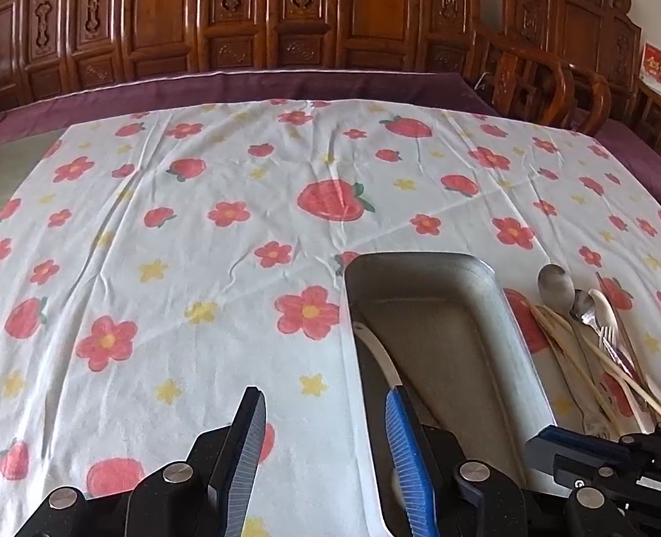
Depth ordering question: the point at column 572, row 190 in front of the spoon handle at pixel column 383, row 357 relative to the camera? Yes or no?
No.

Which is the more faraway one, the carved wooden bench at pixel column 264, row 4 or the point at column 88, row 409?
The carved wooden bench at pixel column 264, row 4.

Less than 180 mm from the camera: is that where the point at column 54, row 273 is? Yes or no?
No.

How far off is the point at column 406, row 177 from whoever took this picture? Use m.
Approximately 0.482 m.

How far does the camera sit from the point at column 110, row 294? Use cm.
Approximately 32.1 cm.

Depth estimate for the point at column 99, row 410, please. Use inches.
Approximately 9.5 in.

